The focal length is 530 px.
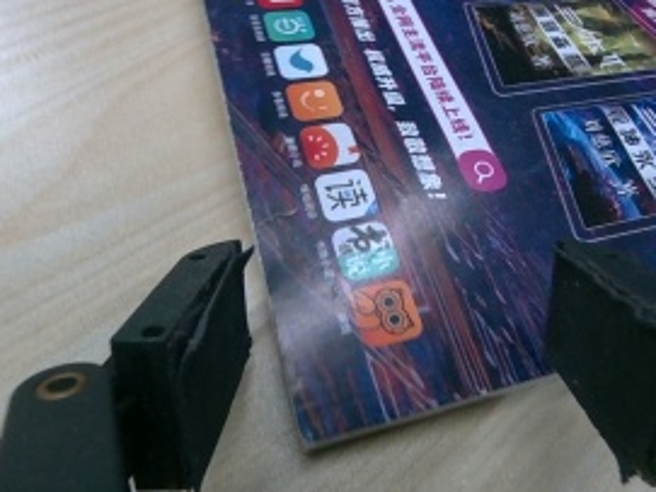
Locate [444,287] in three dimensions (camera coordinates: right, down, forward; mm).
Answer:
(23, 8, 101)

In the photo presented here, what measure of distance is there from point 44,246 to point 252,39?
7.9 centimetres

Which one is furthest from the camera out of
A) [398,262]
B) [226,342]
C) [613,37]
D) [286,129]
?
[613,37]

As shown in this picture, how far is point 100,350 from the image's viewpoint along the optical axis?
0.362 ft

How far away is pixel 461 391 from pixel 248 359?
4.4 cm

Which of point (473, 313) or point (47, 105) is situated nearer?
point (473, 313)

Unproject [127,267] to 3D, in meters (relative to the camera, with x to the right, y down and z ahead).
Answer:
(-0.045, 0.005, 0.120)

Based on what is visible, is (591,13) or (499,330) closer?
(499,330)

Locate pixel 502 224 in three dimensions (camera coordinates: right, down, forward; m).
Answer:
(0.039, -0.005, 0.114)

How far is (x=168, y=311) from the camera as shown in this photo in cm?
7.1

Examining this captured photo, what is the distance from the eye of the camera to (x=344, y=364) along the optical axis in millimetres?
95

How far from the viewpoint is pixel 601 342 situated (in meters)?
0.076

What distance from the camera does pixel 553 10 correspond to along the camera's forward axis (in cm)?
17.0

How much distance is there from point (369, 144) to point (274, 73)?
0.036m

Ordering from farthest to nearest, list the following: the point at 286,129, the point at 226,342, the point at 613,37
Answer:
the point at 613,37 > the point at 286,129 > the point at 226,342

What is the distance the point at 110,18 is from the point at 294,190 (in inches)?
3.69

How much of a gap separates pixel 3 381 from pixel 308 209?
2.70 inches

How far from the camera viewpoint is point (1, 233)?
0.122 m

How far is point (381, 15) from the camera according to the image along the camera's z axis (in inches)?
6.40

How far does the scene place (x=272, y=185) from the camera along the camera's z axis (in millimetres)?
115

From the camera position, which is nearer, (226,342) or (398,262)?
(226,342)

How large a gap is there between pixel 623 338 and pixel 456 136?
0.240 ft

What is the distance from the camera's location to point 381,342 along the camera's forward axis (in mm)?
95
